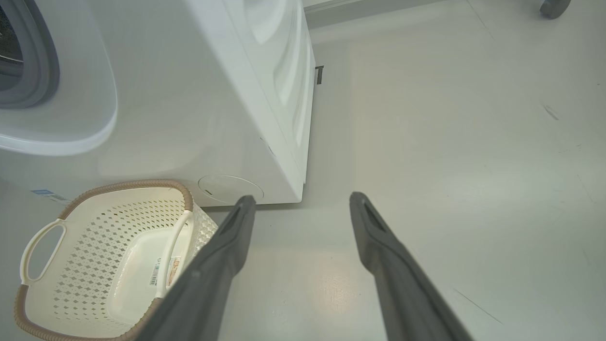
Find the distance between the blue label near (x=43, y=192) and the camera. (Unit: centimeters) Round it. Looks like 47 centimeters.
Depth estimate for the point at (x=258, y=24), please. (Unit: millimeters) Looks like 279 millimeters.
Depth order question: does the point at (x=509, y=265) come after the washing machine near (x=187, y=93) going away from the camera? Yes
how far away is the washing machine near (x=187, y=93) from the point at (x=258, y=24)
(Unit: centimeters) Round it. About 13 centimeters.
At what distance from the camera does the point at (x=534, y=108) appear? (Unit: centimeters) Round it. Depth: 42 centimeters.
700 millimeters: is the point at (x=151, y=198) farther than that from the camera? No
